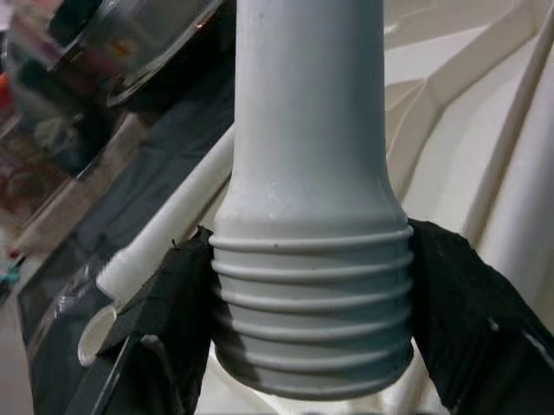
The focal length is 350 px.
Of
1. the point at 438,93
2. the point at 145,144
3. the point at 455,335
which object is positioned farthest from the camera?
the point at 145,144

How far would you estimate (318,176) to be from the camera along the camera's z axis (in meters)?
0.075

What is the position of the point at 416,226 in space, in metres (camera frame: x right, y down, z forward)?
(0.033, 0.005, 0.084)

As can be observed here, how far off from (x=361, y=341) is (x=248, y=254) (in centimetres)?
2.9

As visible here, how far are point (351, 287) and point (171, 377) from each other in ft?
0.124

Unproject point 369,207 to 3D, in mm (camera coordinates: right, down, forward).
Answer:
(19, 0, 75)

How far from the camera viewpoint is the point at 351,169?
2.99 inches

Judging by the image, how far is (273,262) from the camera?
71 millimetres

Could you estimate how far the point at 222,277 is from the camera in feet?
0.253

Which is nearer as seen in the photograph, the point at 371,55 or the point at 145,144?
the point at 371,55

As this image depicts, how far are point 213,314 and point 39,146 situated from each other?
106.6cm

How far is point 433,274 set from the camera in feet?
0.240

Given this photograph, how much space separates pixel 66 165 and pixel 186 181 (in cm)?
77.2

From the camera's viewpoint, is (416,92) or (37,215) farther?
(37,215)

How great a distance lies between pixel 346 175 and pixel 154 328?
48 millimetres

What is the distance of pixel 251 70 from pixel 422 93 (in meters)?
0.237

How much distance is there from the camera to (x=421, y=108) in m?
0.276

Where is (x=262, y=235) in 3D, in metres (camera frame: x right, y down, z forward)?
(-0.004, 0.006, 0.073)

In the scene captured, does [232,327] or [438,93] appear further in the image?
[438,93]

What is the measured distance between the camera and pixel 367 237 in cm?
7.1

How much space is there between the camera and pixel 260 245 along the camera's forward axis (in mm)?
71

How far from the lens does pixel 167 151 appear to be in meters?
0.665

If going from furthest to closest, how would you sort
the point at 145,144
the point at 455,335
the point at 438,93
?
the point at 145,144, the point at 438,93, the point at 455,335
